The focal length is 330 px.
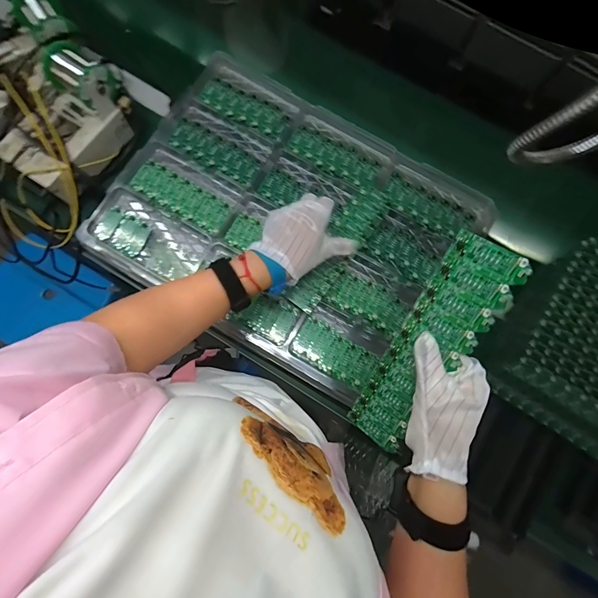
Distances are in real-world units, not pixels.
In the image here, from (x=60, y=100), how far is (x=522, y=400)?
91.7 centimetres

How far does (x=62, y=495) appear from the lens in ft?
0.499

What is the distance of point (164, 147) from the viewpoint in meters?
0.560

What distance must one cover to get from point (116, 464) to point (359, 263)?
0.436 metres

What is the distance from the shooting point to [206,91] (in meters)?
0.575

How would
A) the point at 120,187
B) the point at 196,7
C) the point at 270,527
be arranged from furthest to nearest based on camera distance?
1. the point at 196,7
2. the point at 120,187
3. the point at 270,527

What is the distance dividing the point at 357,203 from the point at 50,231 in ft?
1.769

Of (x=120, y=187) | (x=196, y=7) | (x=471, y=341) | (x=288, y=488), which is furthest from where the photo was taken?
(x=196, y=7)

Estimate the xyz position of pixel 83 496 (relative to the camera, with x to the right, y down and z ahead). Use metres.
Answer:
(-0.103, 0.094, 0.158)

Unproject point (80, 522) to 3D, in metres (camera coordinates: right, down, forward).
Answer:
(-0.100, 0.102, 0.152)

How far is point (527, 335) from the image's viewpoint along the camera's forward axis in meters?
0.486

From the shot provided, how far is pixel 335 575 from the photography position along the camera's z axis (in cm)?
19.5

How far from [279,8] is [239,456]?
1.057 m

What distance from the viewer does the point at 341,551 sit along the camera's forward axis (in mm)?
206

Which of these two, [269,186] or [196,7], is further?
[196,7]

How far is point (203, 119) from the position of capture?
57.1cm

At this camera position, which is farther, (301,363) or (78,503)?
(301,363)

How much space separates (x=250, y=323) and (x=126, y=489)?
345mm

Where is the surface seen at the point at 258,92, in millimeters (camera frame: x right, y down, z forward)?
(-71, -369, 591)

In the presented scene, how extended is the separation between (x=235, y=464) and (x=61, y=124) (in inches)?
24.76

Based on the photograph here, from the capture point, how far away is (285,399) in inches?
17.46

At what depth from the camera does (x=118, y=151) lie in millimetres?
611
